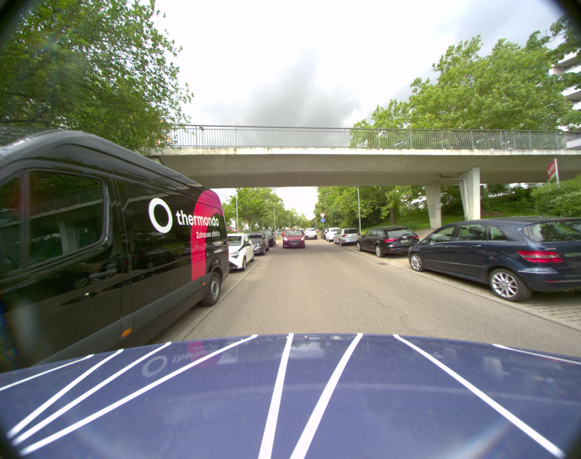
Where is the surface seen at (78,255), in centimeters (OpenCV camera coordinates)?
(-171, 19, 163)

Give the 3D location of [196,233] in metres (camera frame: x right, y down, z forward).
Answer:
(-1.71, 0.02, 3.68)

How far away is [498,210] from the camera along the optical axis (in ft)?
85.3

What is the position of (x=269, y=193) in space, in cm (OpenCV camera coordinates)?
(-773, -1367, 7207)

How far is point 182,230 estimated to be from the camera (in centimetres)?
321

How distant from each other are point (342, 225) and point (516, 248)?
34.2 metres

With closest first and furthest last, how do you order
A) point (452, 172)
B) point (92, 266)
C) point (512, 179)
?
point (92, 266) < point (452, 172) < point (512, 179)

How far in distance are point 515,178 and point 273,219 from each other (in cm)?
5493

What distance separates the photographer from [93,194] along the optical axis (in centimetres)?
182

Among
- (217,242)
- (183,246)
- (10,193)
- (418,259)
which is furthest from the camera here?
(418,259)

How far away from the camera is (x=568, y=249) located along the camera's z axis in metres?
3.47

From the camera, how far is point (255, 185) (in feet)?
46.8

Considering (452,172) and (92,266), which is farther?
(452,172)

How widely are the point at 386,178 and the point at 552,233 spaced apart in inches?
456

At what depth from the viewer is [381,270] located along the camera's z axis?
769cm

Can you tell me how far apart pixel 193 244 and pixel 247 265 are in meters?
5.27

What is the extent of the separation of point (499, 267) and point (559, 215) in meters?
7.87

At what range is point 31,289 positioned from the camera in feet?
4.39

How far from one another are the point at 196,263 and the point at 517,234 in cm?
592

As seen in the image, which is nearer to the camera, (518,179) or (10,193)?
(10,193)

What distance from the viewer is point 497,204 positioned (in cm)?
2700

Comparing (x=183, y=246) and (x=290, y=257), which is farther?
(x=290, y=257)

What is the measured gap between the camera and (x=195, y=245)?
3.57 meters
